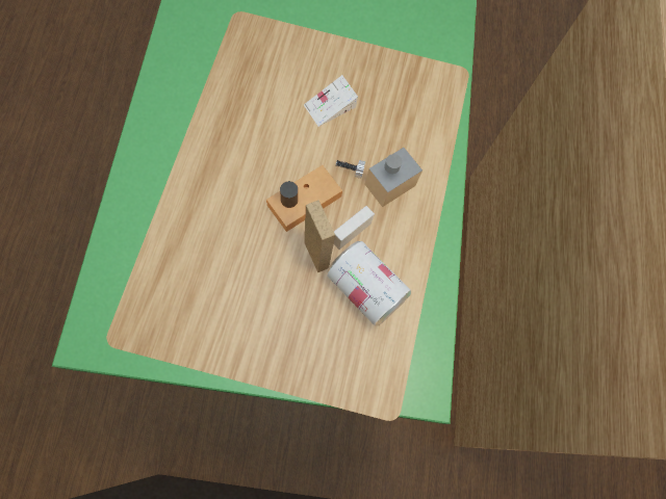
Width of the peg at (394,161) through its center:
25 mm
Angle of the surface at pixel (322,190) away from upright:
90 degrees
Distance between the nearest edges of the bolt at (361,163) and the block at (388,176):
8 mm
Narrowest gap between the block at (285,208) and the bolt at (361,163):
20 mm
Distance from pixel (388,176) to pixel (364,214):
71 mm
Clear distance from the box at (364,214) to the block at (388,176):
34 mm
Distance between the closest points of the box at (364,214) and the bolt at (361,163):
61 mm
